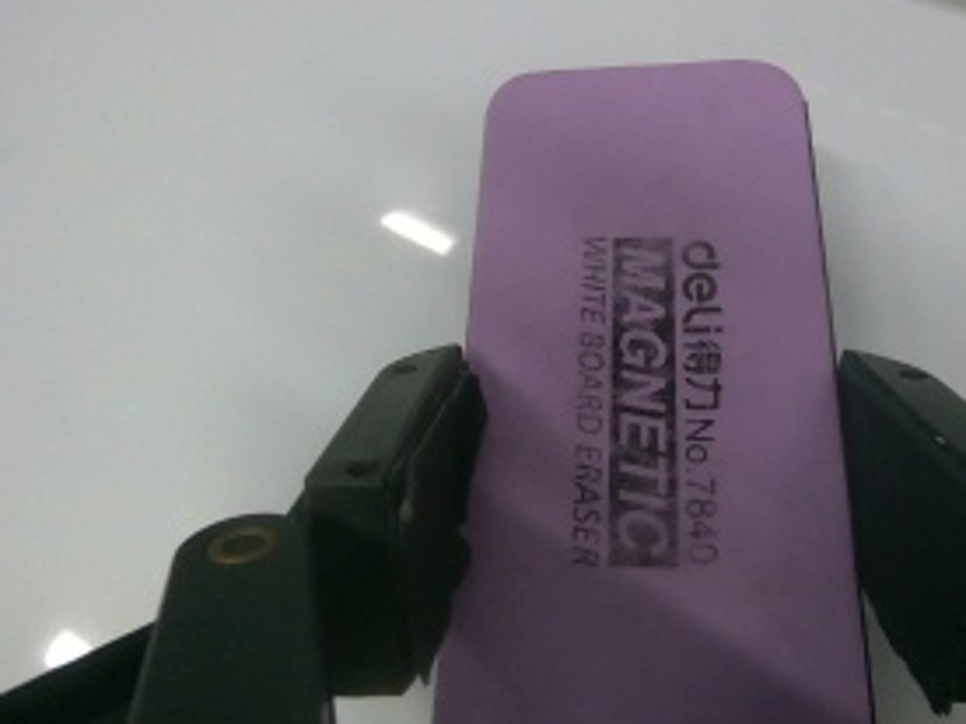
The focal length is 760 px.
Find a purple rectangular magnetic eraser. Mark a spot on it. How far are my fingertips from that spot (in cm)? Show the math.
Where the fingertips would meet: at (633, 414), depth ≈ 11.2 cm
Purple rectangular magnetic eraser: at (652, 669), depth ≈ 8.0 cm
Forward = object depth − fingertip depth = 8.0 − 11.2 = -3.2 cm
Right of the fingertips ≈ 0.0 cm
Down from the fingertips ≈ 2.5 cm
Straight-line distance = √(forward² + right² + down²) = √((-3.2)² + 0.0² + 2.5²) = 4.1 cm
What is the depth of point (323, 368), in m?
0.14
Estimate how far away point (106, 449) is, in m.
0.14
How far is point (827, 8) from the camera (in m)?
0.16
